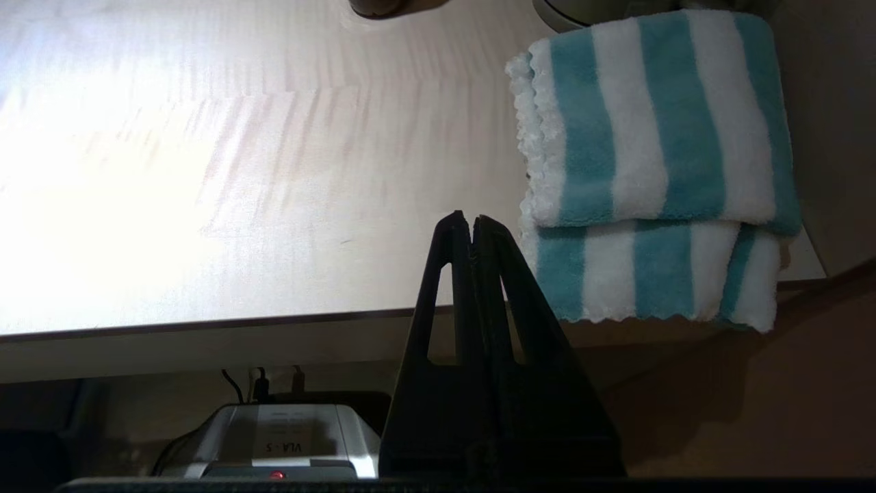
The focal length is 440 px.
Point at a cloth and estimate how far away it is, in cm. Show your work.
Pixel: (650, 172)
Endpoints: (527, 186), (793, 165)
Span in the image = sqrt((793 - 527)^2 + (186 - 165)^2) = 267 px
Physical span: about 15.4 cm
Depth = focal length * physical span / span in the image = 440 * 15.4 / 267 = 25.4 cm
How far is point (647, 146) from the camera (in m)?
0.26
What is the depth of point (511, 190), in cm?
32.3
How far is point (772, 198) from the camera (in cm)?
24.2
